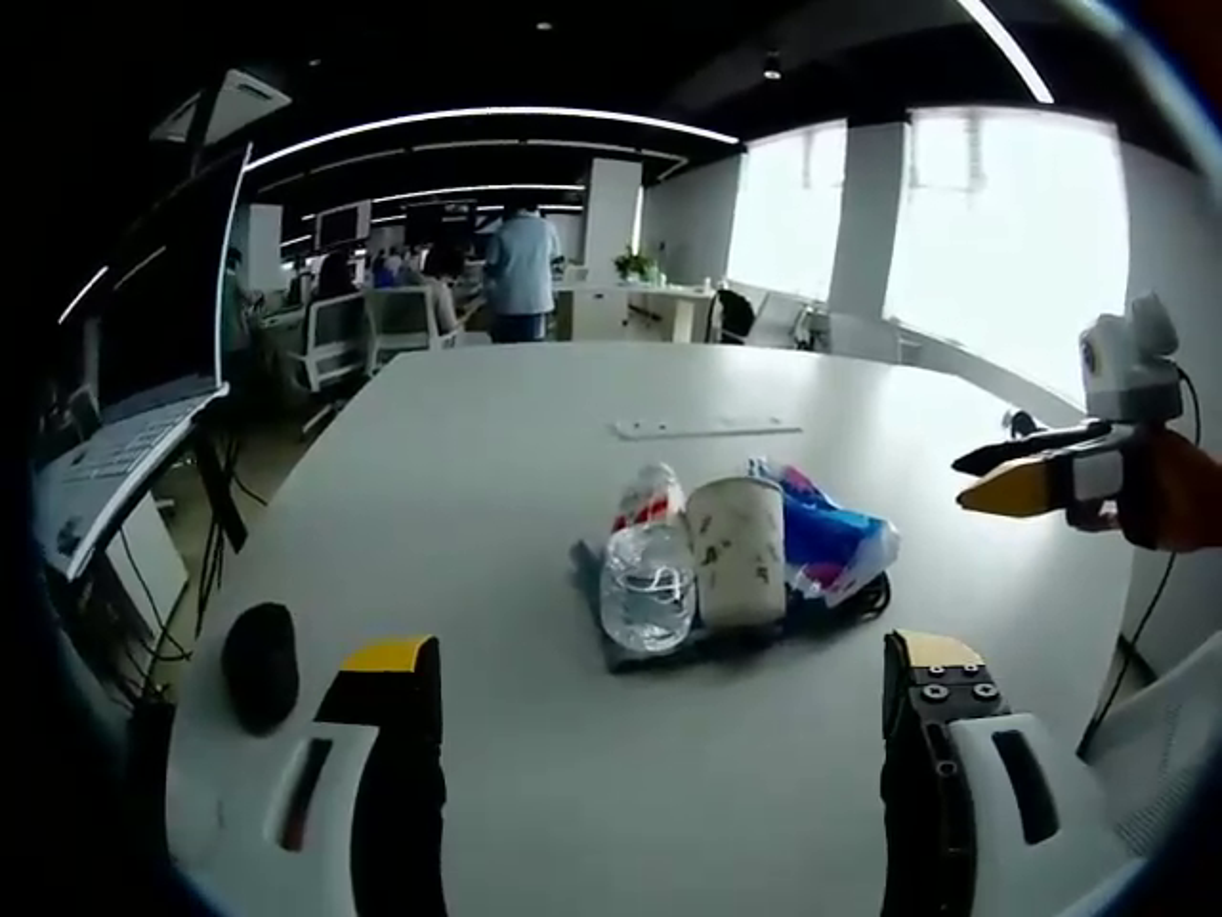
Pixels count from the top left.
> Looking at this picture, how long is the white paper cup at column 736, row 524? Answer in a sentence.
The true length of the white paper cup at column 736, row 524, not its pixel size, is 0.090 meters.
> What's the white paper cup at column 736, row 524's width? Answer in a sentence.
Width-wise, the white paper cup at column 736, row 524 comes in at 0.052 meters.
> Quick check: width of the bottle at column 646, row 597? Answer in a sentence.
The width of the bottle at column 646, row 597 is 0.057 meters.
